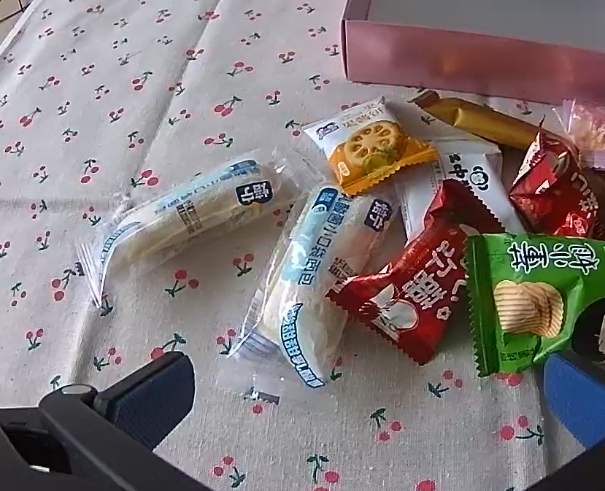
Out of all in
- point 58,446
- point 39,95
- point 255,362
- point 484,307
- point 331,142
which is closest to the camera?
point 58,446

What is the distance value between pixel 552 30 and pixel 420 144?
0.587ft

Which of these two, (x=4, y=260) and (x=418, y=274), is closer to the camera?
(x=418, y=274)

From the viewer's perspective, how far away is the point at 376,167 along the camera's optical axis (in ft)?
0.827

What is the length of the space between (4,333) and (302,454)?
16.5 cm

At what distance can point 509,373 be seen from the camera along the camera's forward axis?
0.209 metres

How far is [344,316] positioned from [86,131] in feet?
0.697

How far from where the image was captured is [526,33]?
0.334 m

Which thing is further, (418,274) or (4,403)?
(4,403)

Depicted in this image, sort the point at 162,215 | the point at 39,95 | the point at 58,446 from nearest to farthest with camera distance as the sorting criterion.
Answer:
the point at 58,446 < the point at 162,215 < the point at 39,95

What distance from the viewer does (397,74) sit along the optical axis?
0.992 ft

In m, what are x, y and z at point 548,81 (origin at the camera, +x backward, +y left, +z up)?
(-0.278, -0.139, 0.094)

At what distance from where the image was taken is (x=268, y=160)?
28.5cm

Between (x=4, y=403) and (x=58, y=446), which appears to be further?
(x=4, y=403)

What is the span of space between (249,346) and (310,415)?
0.037m

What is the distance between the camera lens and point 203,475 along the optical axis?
20.3cm

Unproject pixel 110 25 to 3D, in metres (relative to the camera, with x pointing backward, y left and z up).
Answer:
(-0.390, 0.157, 0.172)

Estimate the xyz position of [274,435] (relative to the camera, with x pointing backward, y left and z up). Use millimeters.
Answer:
(-210, 13, -76)

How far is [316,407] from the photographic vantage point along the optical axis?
214 millimetres

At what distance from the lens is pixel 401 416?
8.15 inches

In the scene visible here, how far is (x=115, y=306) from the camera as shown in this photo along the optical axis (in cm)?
25.1

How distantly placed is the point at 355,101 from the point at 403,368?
0.162 meters

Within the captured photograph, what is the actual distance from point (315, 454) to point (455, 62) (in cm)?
21.7
